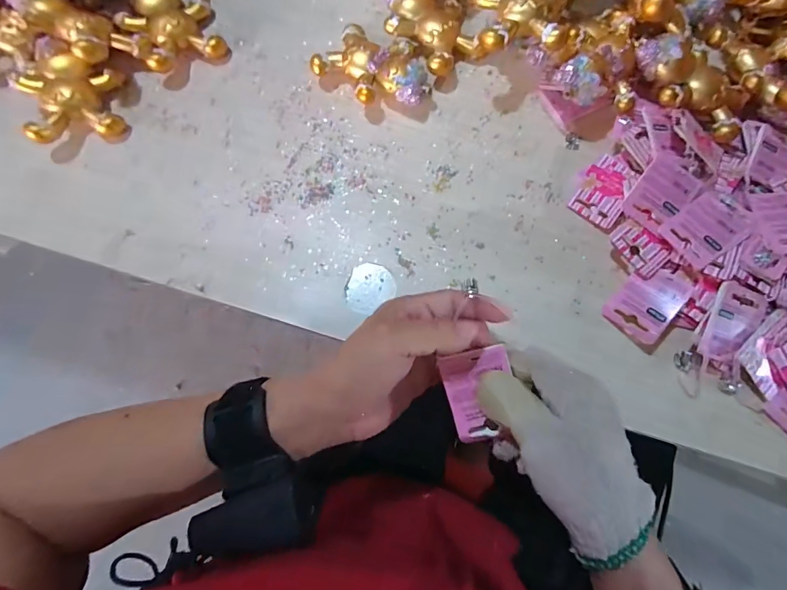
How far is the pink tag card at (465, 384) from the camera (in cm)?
29.1
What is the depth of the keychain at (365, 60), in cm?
41.9
